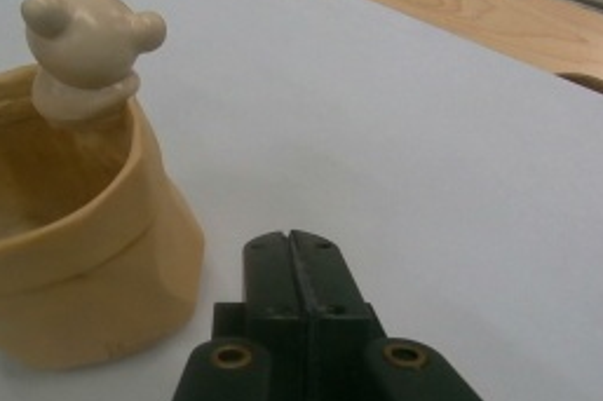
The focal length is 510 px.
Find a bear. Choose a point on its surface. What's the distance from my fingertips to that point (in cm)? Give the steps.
Where the fingertips would meet: pixel (281, 275), depth ≈ 11.2 cm
Bear: pixel (85, 45), depth ≈ 12.3 cm
Ahead = object depth - fingertip depth = 12.3 - 11.2 = 1.1 cm
Right of the fingertips ≈ -4.6 cm
Down from the fingertips ≈ -5.5 cm
Distance = √(ahead² + right² + down²) = √(1.1² + (-4.6)² + (-5.5)²) = 7.3 cm
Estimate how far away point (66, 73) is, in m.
0.13
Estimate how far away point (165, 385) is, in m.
0.17
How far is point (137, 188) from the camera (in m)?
0.13
